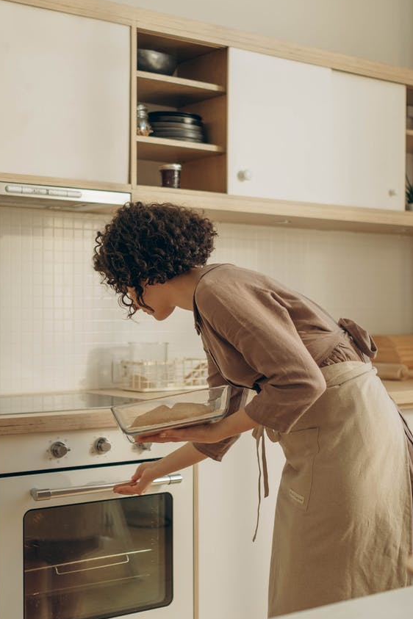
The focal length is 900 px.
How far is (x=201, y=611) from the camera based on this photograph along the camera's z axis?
8.49 feet

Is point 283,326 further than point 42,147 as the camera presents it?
No

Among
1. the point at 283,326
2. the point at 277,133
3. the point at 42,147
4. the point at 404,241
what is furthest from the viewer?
the point at 404,241

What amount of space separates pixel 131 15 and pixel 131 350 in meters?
1.11

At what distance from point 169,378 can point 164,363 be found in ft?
0.18

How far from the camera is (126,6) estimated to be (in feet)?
9.20

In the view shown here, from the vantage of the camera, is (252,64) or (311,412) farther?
(252,64)

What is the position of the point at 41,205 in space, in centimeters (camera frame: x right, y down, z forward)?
(-52, -33, 284)

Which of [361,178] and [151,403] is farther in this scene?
[361,178]

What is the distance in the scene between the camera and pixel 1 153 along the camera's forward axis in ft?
8.41

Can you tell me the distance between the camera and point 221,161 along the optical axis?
3.07m

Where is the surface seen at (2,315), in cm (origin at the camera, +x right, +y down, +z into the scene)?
(-66, 2, 293)

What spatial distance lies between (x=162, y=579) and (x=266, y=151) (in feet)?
4.84

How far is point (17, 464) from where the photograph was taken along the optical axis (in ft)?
7.42

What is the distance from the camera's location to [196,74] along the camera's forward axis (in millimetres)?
3211

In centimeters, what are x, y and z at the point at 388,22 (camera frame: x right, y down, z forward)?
(80, -127, 402)

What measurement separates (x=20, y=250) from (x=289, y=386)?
63.1 inches

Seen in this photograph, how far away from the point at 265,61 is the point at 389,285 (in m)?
1.30

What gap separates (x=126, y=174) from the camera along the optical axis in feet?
9.23

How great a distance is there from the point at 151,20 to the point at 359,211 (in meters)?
1.07

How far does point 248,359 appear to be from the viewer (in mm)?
1655

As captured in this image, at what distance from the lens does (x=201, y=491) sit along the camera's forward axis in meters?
2.60

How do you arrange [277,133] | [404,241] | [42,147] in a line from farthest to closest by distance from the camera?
[404,241]
[277,133]
[42,147]
